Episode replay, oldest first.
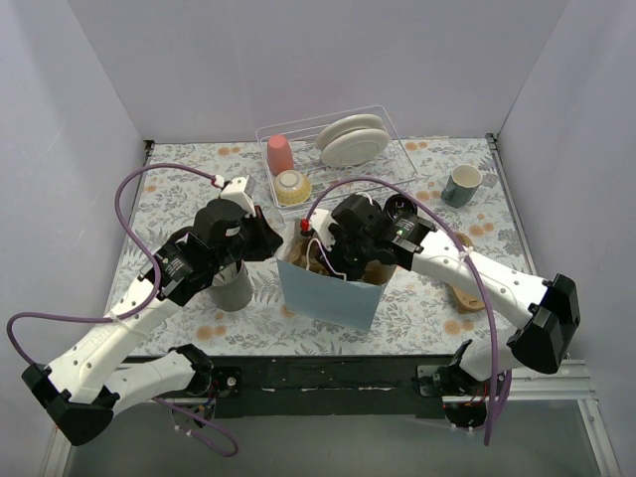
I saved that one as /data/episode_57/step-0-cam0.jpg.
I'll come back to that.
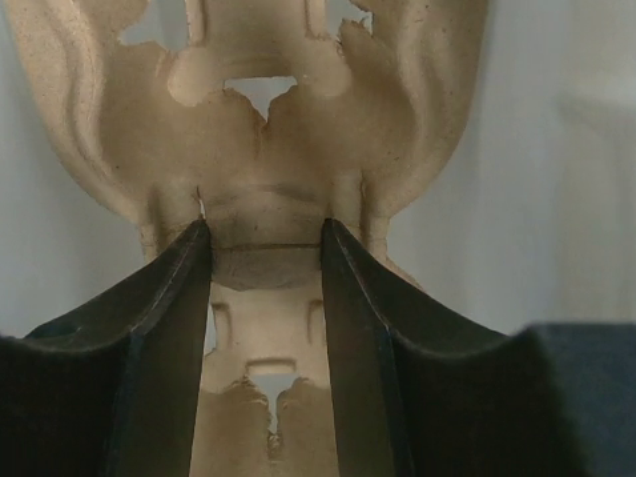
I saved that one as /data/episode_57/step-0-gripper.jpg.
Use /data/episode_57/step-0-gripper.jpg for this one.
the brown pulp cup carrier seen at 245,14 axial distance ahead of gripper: 35 mm
